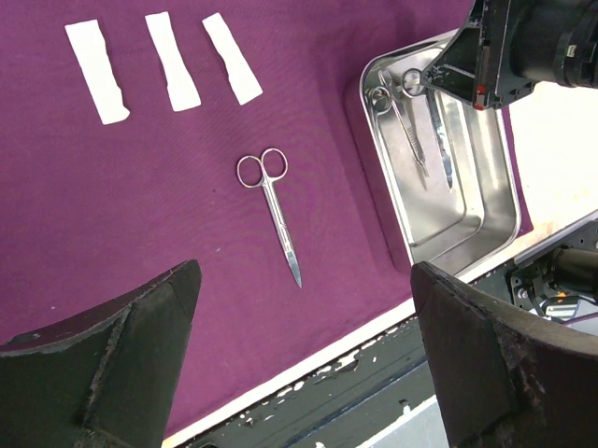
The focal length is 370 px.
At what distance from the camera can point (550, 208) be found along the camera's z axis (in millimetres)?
511

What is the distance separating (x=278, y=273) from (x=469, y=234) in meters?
0.25

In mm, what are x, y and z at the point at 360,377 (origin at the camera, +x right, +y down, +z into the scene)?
(65, 176, 418)

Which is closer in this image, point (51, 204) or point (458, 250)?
point (51, 204)

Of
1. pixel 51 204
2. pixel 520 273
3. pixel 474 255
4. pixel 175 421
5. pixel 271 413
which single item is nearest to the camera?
pixel 51 204

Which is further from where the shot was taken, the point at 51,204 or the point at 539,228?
the point at 539,228

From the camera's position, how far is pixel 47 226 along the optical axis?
0.28 m

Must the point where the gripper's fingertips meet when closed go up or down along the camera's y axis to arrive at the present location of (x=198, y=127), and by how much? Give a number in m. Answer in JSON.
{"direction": "up", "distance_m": 0.102}

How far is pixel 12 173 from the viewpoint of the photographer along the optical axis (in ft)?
0.86

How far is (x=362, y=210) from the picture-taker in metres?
0.39

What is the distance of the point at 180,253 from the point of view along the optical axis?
0.32 metres

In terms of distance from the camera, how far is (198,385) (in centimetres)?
34.3

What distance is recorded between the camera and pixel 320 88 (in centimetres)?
34.6

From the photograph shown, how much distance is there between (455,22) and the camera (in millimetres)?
393

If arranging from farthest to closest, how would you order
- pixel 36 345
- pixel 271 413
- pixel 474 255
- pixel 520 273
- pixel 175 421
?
pixel 520 273, pixel 474 255, pixel 271 413, pixel 175 421, pixel 36 345

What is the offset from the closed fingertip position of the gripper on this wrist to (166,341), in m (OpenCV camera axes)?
(-0.044, 0.018, -0.034)

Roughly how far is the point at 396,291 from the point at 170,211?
26.1cm

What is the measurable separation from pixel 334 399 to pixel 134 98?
14.26 inches

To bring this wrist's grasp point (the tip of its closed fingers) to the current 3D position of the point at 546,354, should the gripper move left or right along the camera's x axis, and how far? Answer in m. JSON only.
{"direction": "right", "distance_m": 0.043}

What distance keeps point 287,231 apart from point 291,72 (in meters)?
0.15

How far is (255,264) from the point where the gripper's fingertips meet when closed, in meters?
0.20

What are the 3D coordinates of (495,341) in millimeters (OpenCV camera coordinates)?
(44, 27, 83)

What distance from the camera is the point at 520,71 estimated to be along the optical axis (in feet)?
0.88

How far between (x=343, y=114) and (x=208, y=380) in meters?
0.29

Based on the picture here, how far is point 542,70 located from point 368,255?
8.80 inches

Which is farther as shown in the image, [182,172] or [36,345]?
[182,172]

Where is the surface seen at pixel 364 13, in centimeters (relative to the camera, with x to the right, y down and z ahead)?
(5.9, -20.5, 35.1)
